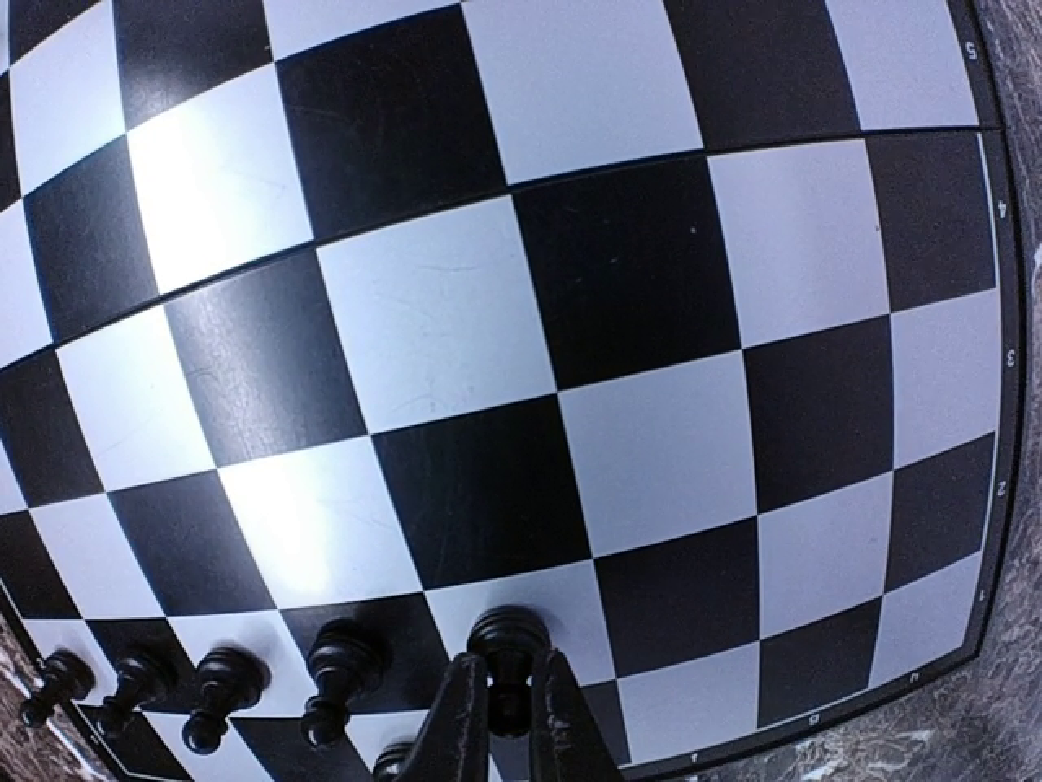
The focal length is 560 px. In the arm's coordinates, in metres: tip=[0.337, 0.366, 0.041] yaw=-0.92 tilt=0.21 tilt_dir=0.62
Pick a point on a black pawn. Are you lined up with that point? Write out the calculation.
Black pawn: pixel (233, 676)
Spot straight below the gripper: (508, 675)
Offset right in the image ≈ -0.059 m
Offset up in the image ≈ -0.010 m
Image right, in the arm's axes = (cos(yaw), sin(yaw)) = (cos(-0.92), sin(-0.92)) = (0.606, -0.796)
Image up, in the arm's axes = (-sin(yaw), cos(yaw)) = (0.796, 0.606)
Move = offset right × image right + offset up × image up = -0.059 × (0.606, -0.796) + (-0.010) × (0.796, 0.606) = (-0.044, 0.041) m
Target = tip + move = (0.337, 0.366) + (-0.044, 0.041) = (0.293, 0.407) m
Length of the move = √((-0.044)² + 0.041²) = 0.060 m
Lined up (within 0.02 m)? 0.060 ≥ 0.02, so no
